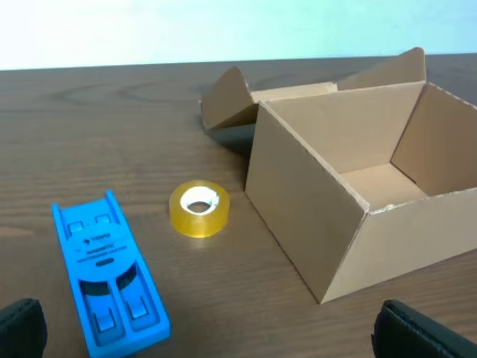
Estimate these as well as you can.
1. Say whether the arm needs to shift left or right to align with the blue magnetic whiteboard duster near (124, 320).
left
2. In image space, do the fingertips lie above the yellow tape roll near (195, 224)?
no
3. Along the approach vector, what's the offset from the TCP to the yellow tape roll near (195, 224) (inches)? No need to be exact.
8 inches
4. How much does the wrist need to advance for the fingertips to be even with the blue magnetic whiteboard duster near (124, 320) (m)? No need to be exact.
0.10 meters
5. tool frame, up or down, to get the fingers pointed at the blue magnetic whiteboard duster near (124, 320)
down
